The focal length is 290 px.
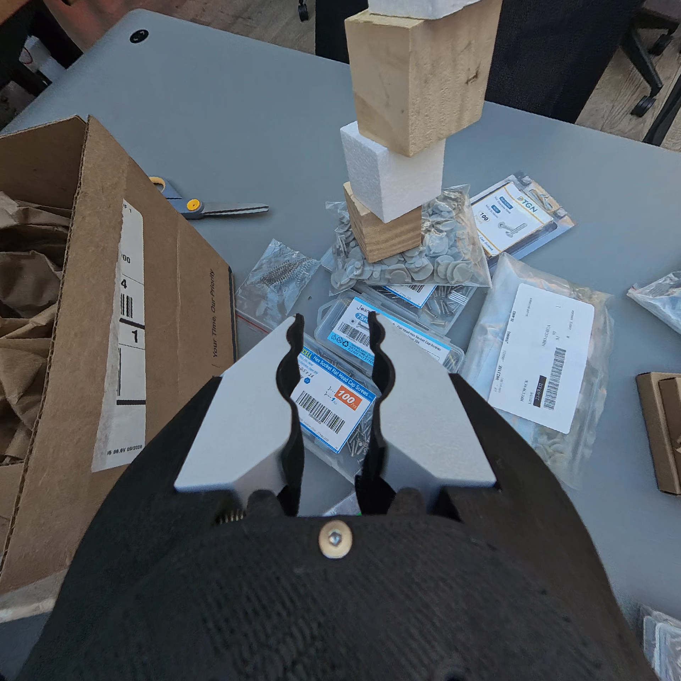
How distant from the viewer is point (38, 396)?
150mm

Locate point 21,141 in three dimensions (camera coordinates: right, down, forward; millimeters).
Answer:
(-189, -118, 169)

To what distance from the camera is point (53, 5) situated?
2.172 m

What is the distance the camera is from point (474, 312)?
28.2 cm

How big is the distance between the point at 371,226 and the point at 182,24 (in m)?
0.606

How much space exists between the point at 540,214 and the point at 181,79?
0.559m

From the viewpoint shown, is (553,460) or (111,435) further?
(553,460)

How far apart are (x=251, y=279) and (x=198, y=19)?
104.84 inches

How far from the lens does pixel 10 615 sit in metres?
0.162

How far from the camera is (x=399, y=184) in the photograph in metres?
0.187

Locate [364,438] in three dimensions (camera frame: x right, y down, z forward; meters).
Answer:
(0.021, 0.085, 0.249)

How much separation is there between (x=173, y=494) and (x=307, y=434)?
0.662 feet

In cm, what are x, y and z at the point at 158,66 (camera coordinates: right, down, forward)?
(-29.8, -44.8, 46.8)

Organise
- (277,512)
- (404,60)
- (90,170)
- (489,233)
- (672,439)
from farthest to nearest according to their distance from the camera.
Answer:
(489,233)
(672,439)
(90,170)
(404,60)
(277,512)

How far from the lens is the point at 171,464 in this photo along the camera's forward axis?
0.067 metres

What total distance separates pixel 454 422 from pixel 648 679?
0.152 feet

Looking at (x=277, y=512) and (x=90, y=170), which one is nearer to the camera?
(x=277, y=512)

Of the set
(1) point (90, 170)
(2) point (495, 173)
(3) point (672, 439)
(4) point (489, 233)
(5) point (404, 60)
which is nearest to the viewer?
(5) point (404, 60)

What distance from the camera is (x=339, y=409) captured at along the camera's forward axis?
0.839 feet

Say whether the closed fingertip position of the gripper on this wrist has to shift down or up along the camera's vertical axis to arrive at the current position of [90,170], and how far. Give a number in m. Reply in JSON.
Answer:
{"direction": "up", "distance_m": 0.078}

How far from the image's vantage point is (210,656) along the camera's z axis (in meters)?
0.038

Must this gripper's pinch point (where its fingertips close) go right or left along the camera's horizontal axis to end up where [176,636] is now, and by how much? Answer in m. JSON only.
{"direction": "left", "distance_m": 0.021}

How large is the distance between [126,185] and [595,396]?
37.6 cm

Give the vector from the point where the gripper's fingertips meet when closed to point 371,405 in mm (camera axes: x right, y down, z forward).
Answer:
(30, 72, 104)

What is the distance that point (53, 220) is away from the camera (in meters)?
0.199

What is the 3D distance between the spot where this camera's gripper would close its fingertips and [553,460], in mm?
211

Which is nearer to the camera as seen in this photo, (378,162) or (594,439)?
(378,162)
